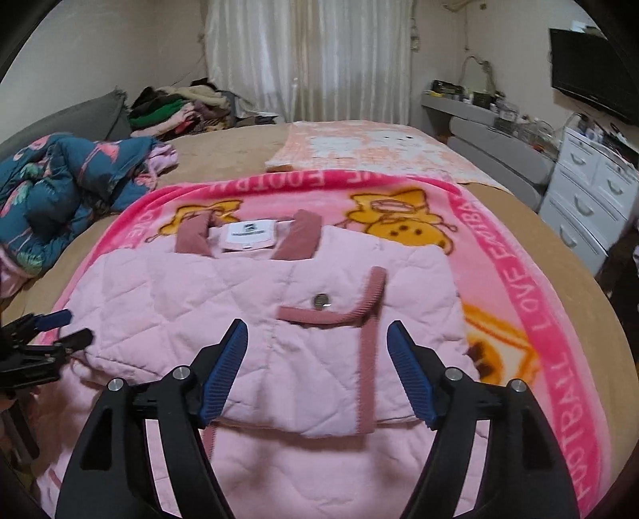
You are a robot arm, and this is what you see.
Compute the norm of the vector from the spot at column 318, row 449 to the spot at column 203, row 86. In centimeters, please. 266.7 centimeters
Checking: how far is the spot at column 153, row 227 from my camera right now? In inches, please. 18.1 inches
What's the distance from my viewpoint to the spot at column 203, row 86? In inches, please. 67.8 inches
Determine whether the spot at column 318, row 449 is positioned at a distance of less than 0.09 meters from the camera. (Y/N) N
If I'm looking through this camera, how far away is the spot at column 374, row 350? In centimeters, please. 18.1 centimeters
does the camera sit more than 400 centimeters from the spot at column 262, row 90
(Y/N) N
